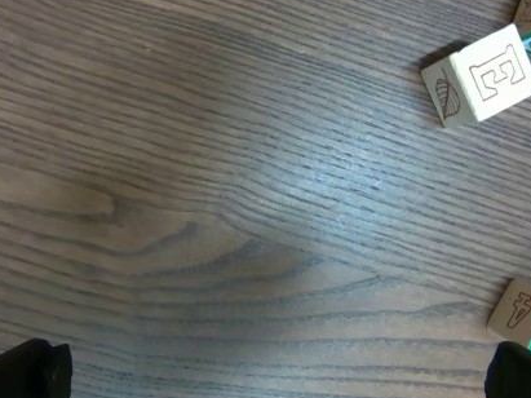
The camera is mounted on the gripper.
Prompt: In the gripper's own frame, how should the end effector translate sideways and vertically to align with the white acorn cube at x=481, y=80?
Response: You'd move 91 mm right and 47 mm up.

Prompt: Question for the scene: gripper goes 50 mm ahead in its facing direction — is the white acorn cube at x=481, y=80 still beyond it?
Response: yes

